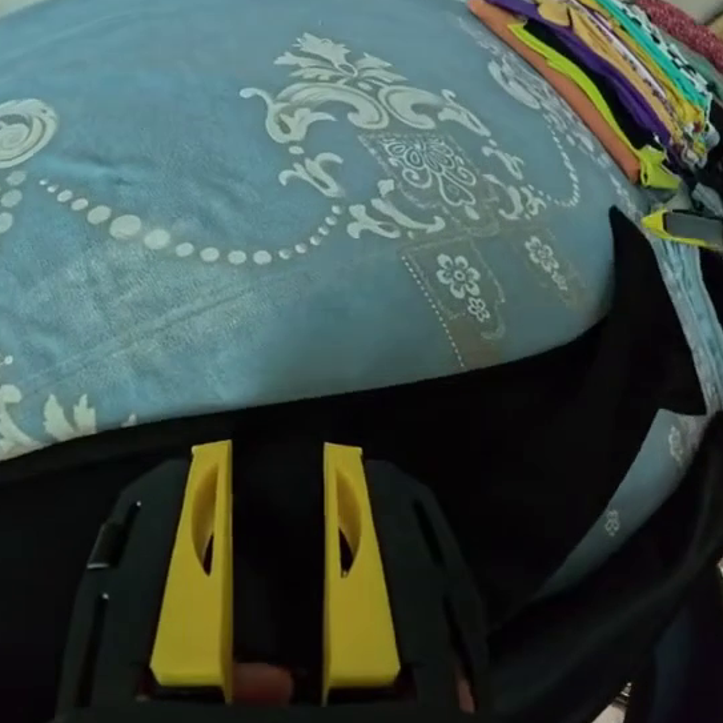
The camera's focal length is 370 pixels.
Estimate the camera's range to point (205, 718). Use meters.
Approximately 0.034 m.
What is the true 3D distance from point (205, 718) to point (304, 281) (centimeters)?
It comes to 25.3 cm.
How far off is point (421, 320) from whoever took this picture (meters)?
About 0.289 m.
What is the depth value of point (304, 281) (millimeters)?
Roughly 262 mm from the viewpoint.
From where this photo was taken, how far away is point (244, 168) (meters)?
0.276 m from the camera.
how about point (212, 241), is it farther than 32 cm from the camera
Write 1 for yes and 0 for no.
0
